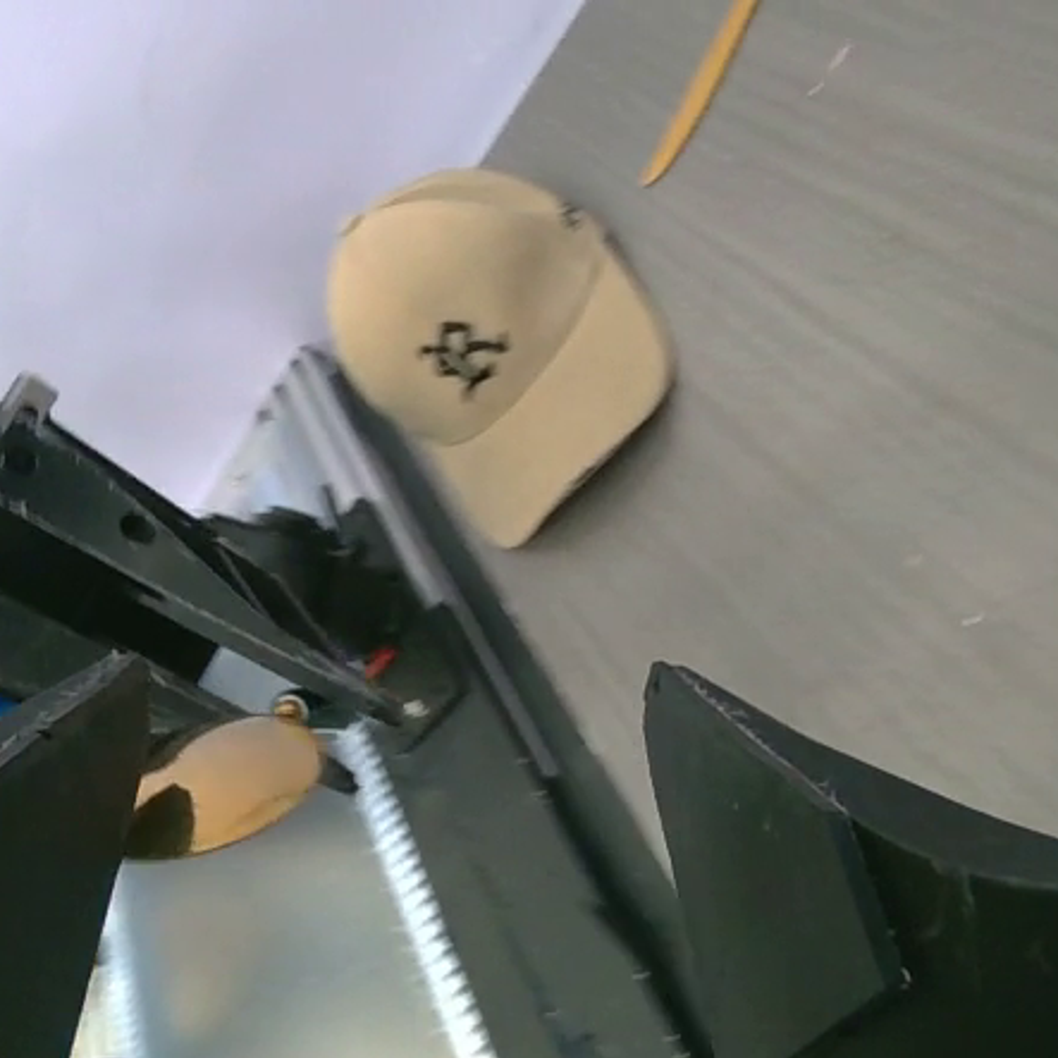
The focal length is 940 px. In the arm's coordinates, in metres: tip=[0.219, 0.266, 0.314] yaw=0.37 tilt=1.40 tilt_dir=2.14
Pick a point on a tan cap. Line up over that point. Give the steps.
Tan cap: at (490, 323)
Spot straight below the gripper: (1039, 860)
Gap right in the image ≈ -0.183 m
Gap up in the image ≈ 0.309 m
Image right, in the arm's axes = (cos(yaw), sin(yaw)) = (cos(0.37), sin(0.37)) = (0.932, 0.362)
Image up, in the arm's axes = (-sin(yaw), cos(yaw)) = (-0.362, 0.932)
Move = gap right * image right + gap up * image up = -0.183 * (0.932, 0.362) + 0.309 * (-0.362, 0.932) = (-0.282, 0.222) m
Target = tip + move = (0.219, 0.266) + (-0.282, 0.222) = (-0.063, 0.488) m
Length of the move = sqrt((-0.282)^2 + 0.222^2) = 0.359 m
Lined up to begin with (within 0.02 m)? 0.359 >= 0.02, so no
